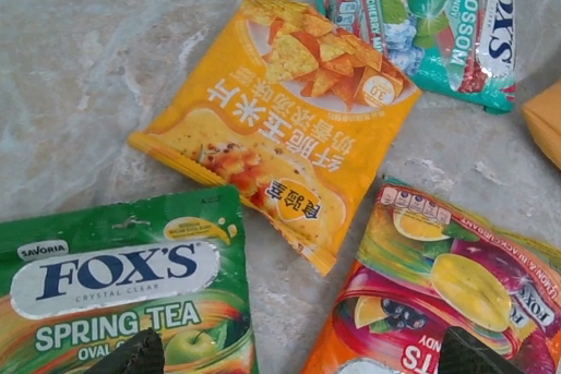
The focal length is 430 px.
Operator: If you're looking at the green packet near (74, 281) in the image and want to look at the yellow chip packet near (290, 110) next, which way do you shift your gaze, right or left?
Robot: right
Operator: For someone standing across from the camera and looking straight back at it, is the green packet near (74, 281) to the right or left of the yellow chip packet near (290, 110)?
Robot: right
